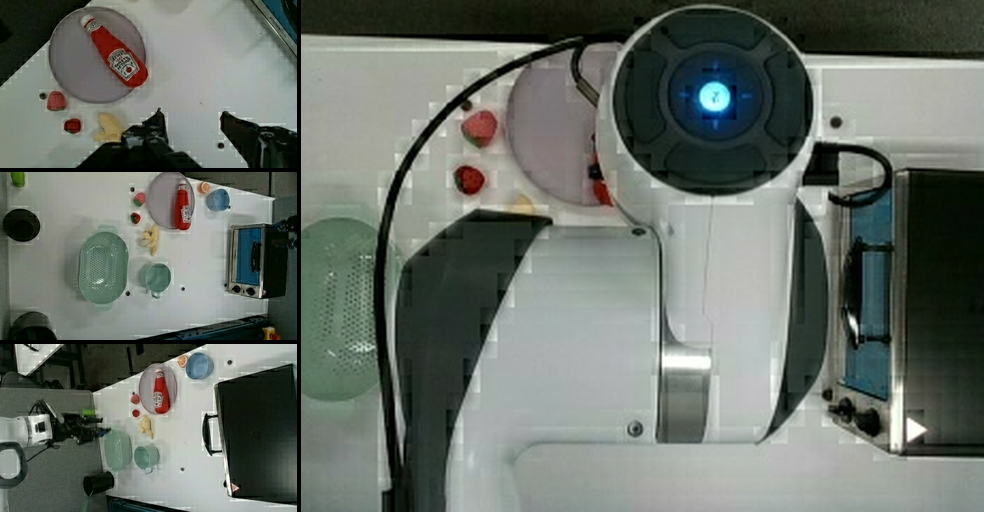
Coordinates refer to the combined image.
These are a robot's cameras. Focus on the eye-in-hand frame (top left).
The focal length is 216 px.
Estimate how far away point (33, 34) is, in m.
1.19
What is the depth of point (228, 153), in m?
0.57
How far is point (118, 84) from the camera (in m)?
0.56
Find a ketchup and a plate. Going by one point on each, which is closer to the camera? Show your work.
Ketchup: at (115, 58), depth ≈ 50.1 cm
Plate: at (70, 73), depth ≈ 55.4 cm
Compare the depths: 50.1 < 55.4
Answer: ketchup
